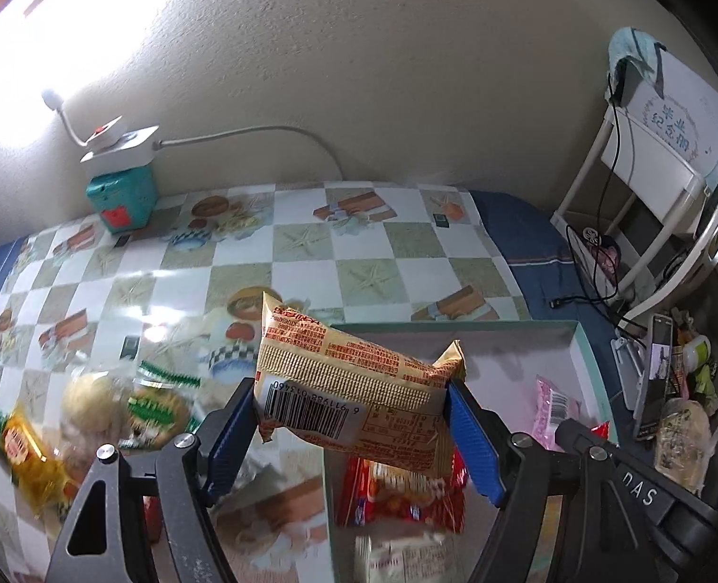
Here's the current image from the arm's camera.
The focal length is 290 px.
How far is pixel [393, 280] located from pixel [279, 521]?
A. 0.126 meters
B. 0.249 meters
B
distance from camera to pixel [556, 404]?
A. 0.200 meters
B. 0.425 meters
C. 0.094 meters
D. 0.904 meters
A
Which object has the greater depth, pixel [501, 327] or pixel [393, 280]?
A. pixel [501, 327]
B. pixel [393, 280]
B
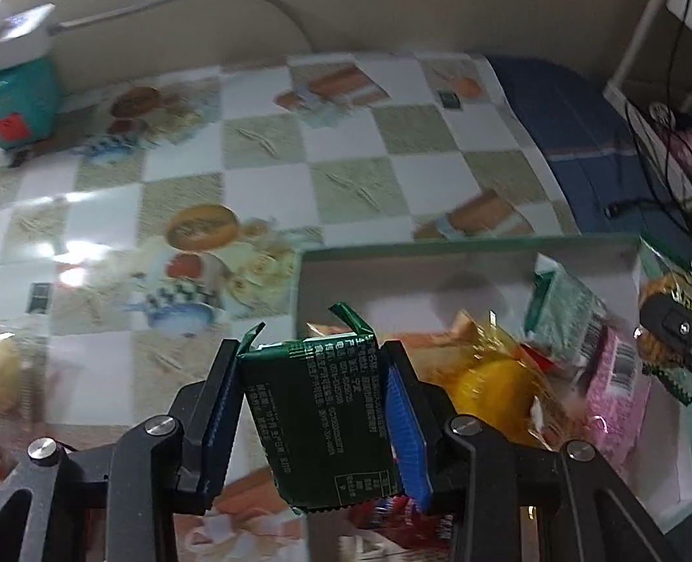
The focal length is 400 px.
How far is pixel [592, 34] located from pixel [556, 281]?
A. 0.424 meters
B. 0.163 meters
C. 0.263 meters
A
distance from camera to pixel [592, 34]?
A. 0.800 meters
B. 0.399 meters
B
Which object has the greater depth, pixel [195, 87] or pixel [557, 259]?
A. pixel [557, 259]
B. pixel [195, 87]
B
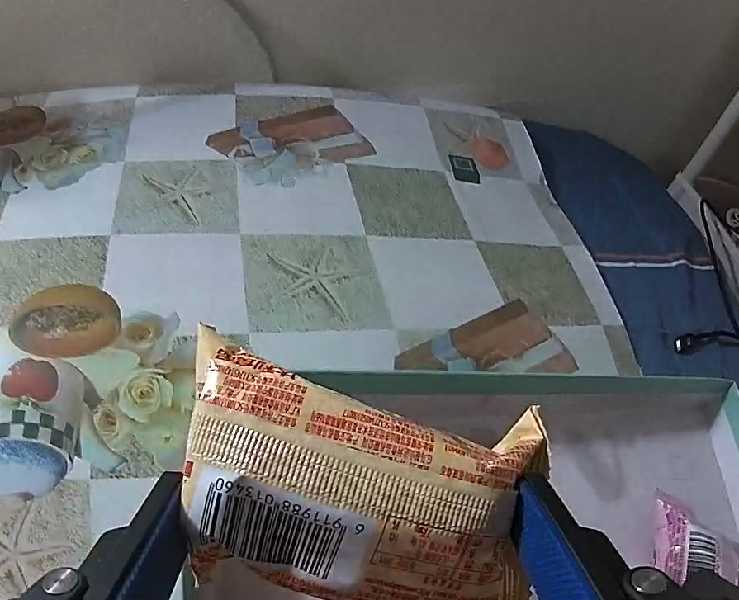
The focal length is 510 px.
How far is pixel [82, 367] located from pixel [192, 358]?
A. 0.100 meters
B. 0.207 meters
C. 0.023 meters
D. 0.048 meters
D
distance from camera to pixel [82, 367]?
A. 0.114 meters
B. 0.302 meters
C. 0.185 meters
C
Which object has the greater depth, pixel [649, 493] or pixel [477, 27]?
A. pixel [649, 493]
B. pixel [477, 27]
B
